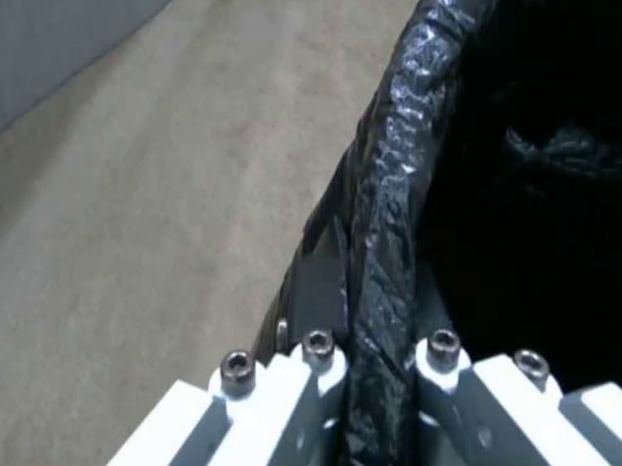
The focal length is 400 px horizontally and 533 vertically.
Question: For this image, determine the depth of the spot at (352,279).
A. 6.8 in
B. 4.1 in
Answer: B

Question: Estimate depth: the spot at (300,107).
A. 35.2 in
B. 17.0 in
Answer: A

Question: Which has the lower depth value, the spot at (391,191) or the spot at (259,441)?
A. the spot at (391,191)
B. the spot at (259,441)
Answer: B

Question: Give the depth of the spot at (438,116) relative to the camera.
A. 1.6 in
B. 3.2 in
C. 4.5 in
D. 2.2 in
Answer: C

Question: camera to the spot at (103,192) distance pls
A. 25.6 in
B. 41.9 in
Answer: A

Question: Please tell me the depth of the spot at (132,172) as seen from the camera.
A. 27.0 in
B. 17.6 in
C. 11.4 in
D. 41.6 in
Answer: A

